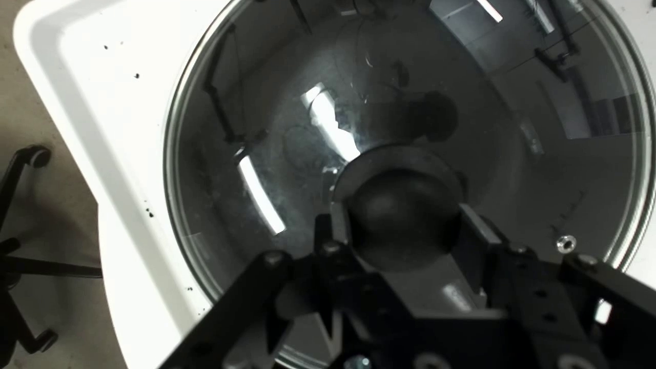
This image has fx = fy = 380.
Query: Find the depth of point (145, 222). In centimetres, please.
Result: 35.9
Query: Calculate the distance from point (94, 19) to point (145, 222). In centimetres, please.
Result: 17.9
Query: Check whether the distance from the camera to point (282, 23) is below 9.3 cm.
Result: No
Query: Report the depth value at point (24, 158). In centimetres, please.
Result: 119.1
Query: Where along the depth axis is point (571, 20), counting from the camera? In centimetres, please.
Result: 19.2
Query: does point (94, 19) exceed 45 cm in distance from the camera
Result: No
